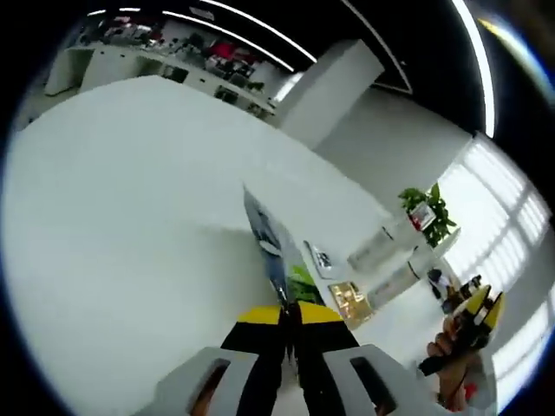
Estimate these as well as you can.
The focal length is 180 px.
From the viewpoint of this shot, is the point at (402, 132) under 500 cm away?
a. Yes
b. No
a
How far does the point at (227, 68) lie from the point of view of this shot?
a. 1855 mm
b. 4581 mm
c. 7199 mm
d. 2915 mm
d
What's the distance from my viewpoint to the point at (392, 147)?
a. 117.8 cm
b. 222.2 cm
b
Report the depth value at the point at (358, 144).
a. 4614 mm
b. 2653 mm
b
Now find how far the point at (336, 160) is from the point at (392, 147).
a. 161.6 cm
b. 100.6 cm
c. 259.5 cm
b
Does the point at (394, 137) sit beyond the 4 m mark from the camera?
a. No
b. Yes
a
